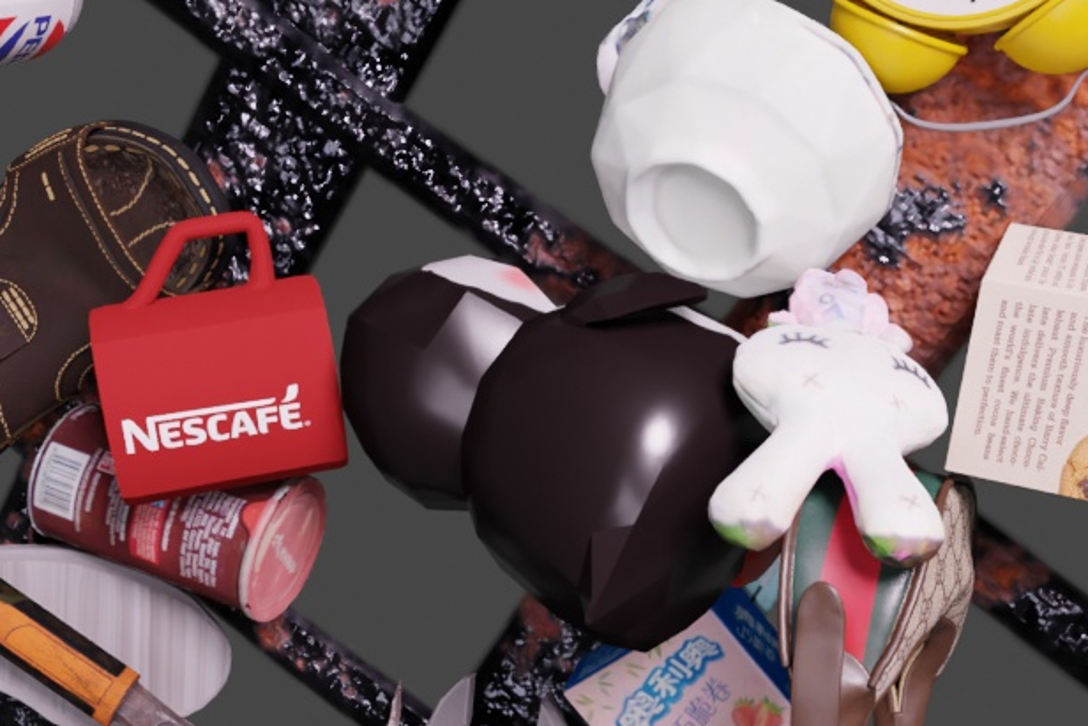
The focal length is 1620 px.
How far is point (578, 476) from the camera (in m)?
0.566
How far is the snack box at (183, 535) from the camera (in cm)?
76.2
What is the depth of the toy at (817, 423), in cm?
55.3
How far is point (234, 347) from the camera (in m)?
0.658
